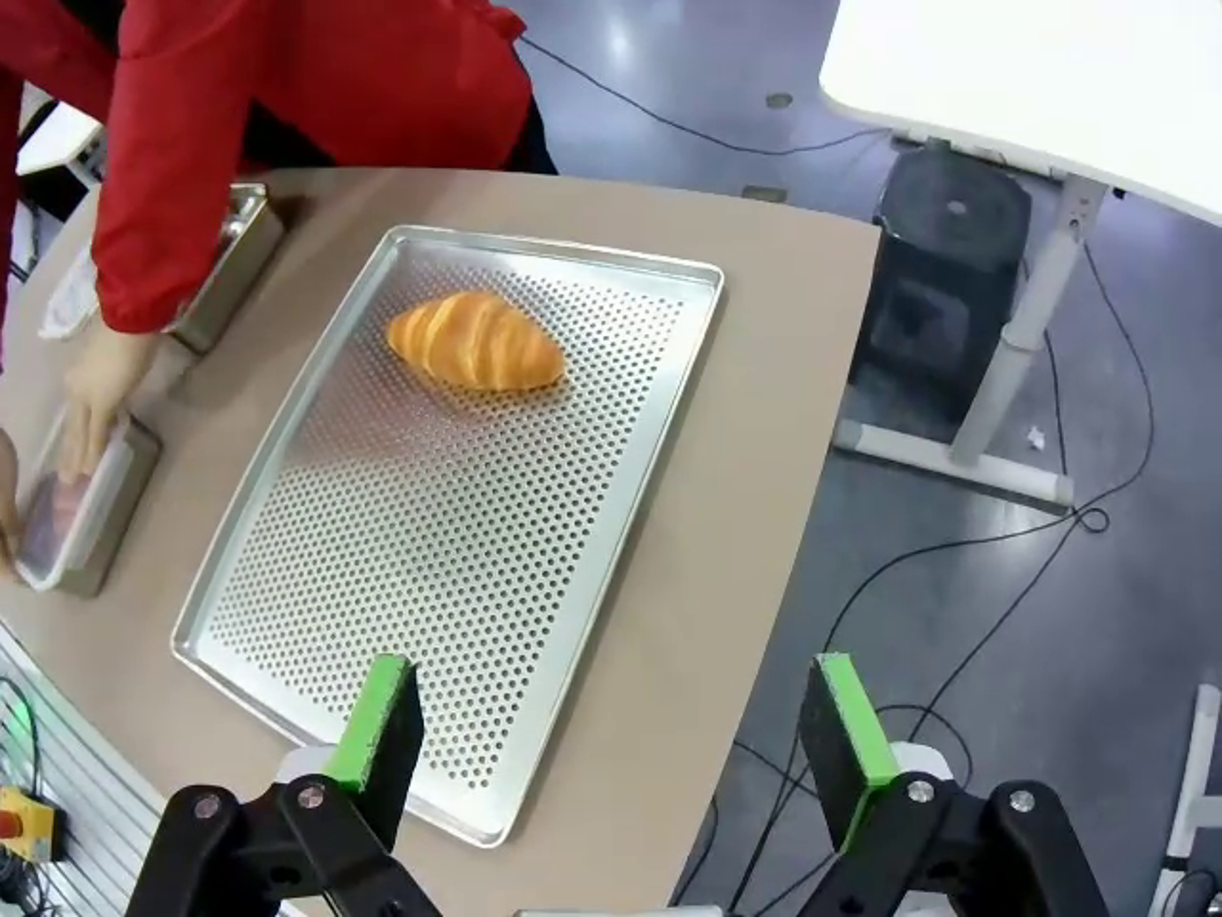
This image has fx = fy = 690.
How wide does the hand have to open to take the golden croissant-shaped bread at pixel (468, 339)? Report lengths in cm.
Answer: 6.9 cm
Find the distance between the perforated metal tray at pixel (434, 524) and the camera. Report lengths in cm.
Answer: 44.9 cm
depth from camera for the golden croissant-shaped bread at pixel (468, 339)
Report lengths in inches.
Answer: 17.8 in
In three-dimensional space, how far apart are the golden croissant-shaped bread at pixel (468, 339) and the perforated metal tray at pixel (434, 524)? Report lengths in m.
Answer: 0.126 m
